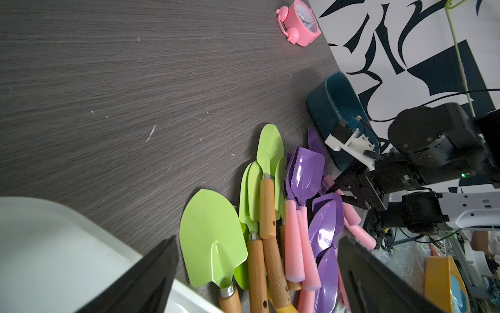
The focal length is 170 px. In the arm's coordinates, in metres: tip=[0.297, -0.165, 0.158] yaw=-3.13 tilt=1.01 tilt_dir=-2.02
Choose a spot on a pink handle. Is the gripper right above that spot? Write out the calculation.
Pink handle: pixel (294, 261)
Going straight down, the gripper lands at: (186, 238)
Gap right in the picture ≈ 0.131 m
Gap up in the picture ≈ -0.028 m
Picture right, in the arm's axes = (cos(yaw), sin(yaw)) = (cos(-3.13), sin(-3.13)) = (-1.000, -0.012)
Picture up, in the arm's axes = (-sin(yaw), cos(yaw)) = (0.012, -1.000)
Move = gap right × picture right + gap up × picture up = 0.131 × (-1.000, -0.012) + (-0.028) × (0.012, -1.000) = (-0.131, 0.026) m
Target = tip + move = (0.297, -0.165) + (-0.131, 0.026) = (0.166, -0.139) m
Length of the move = √((-0.131)² + 0.026²) = 0.134 m
Lined up (within 0.02 m)? 0.134 ≥ 0.02, so no
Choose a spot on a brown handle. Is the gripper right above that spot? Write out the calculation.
Brown handle: pixel (268, 211)
Going straight down, the gripper lands at: (186, 238)
Gap right in the picture ≈ 0.099 m
Gap up in the picture ≈ 0.030 m
Picture right, in the arm's axes = (cos(yaw), sin(yaw)) = (cos(-3.13), sin(-3.13)) = (-1.000, -0.012)
Picture up, in the arm's axes = (-sin(yaw), cos(yaw)) = (0.012, -1.000)
Move = gap right × picture right + gap up × picture up = 0.099 × (-1.000, -0.012) + 0.030 × (0.012, -1.000) = (-0.099, -0.031) m
Target = tip + move = (0.297, -0.165) + (-0.099, -0.031) = (0.198, -0.196) m
Length of the move = √((-0.099)² + (-0.031)²) = 0.104 m
Lined up (within 0.02 m)? 0.104 ≥ 0.02, so no
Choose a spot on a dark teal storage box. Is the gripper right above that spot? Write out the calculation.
Dark teal storage box: pixel (329, 104)
Going straight down, the gripper lands at: (186, 238)
Gap right in the picture ≈ 0.259 m
Gap up in the picture ≈ 0.244 m
Picture right, in the arm's axes = (cos(yaw), sin(yaw)) = (cos(-3.13), sin(-3.13)) = (-1.000, -0.012)
Picture up, in the arm's axes = (-sin(yaw), cos(yaw)) = (0.012, -1.000)
Move = gap right × picture right + gap up × picture up = 0.259 × (-1.000, -0.012) + 0.244 × (0.012, -1.000) = (-0.256, -0.247) m
Target = tip + move = (0.297, -0.165) + (-0.256, -0.247) = (0.041, -0.412) m
Length of the move = √((-0.256)² + (-0.247)²) = 0.356 m
Lined up (within 0.02 m)? 0.356 ≥ 0.02, so no
